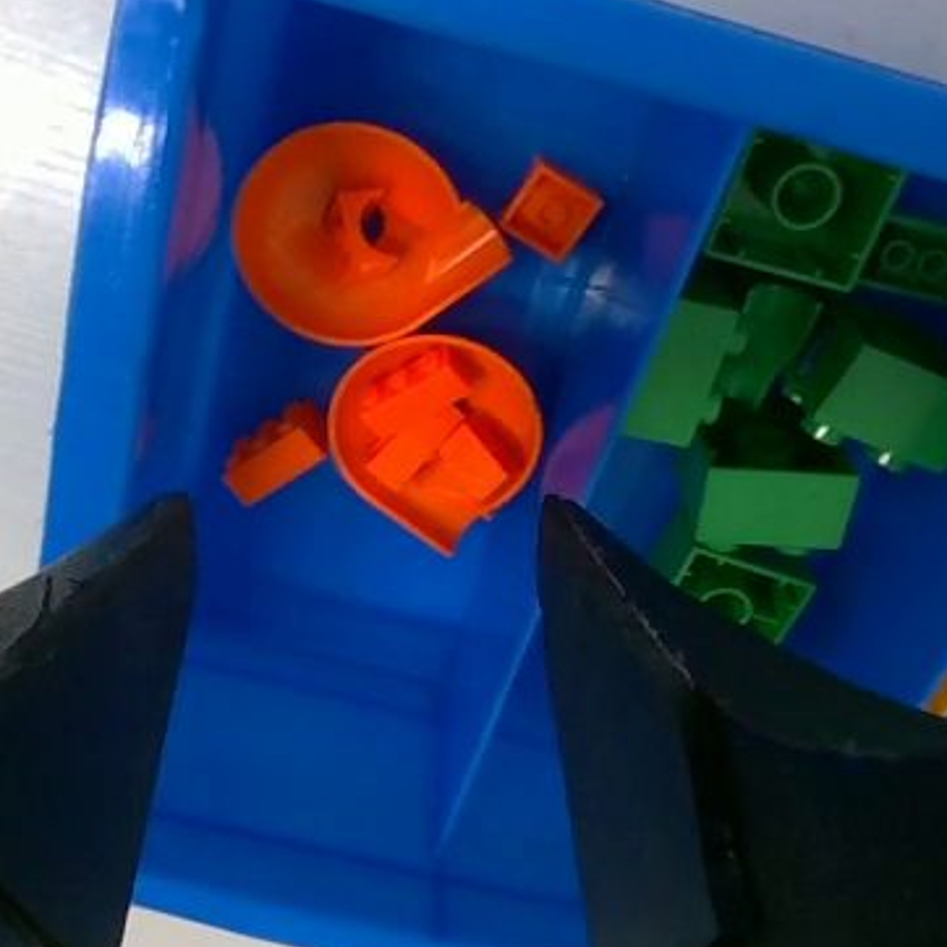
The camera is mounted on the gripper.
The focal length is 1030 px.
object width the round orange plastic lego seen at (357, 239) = 4.7 cm.
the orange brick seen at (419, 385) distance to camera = 22.3 cm.
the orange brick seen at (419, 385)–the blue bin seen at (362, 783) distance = 9.9 cm.
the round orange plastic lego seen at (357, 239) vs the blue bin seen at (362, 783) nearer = The round orange plastic lego.
